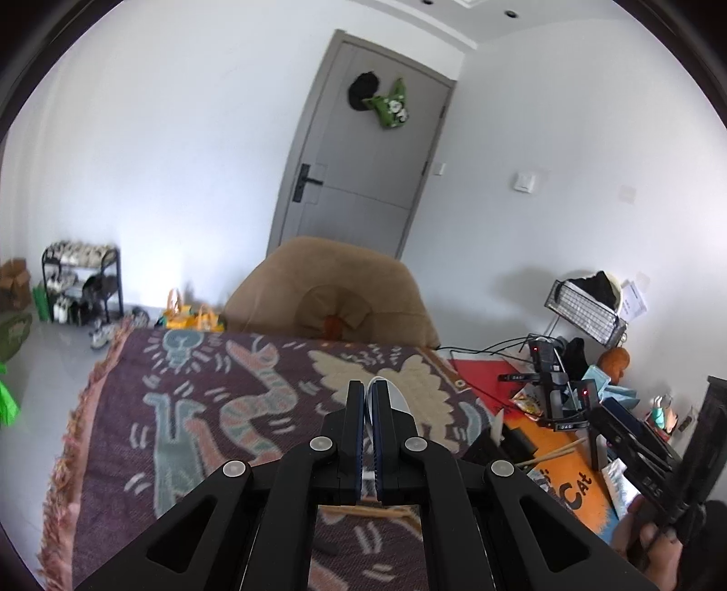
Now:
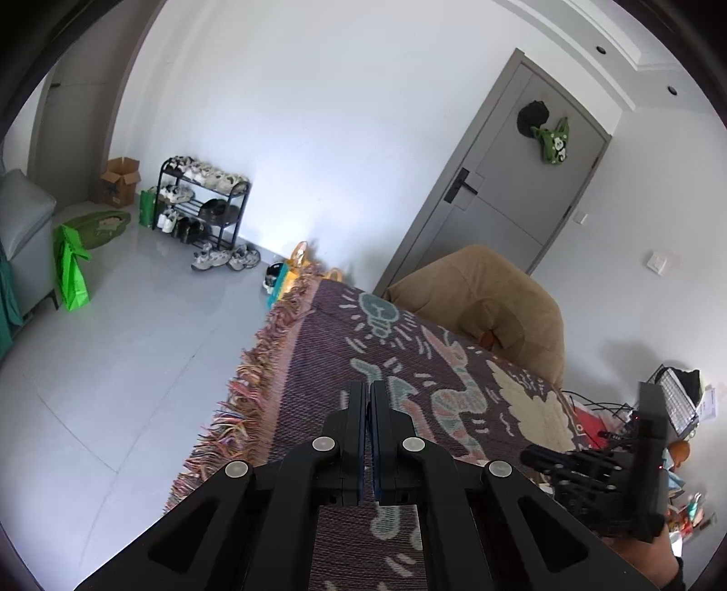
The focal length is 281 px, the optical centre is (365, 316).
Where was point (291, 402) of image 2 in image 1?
[95, 441]
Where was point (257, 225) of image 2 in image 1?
[137, 286]
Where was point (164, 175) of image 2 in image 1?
[47, 267]
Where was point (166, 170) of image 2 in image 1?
[46, 261]
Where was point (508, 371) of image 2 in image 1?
[342, 354]
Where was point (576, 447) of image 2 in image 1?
[455, 407]
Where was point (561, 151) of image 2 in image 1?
[400, 112]
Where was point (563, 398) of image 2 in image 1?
[434, 357]
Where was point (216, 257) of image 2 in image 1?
[108, 331]
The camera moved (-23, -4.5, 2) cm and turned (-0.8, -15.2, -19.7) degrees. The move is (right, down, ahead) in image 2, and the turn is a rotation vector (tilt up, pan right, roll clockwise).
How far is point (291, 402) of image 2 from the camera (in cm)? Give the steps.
Same point in image 1: (95, 441)
Lens distortion: too large to triangulate
Estimated depth ≈ 26.1 cm
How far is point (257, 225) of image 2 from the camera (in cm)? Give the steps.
Same point in image 1: (137, 286)
Lens distortion: too large to triangulate
Estimated depth ≈ 166.7 cm
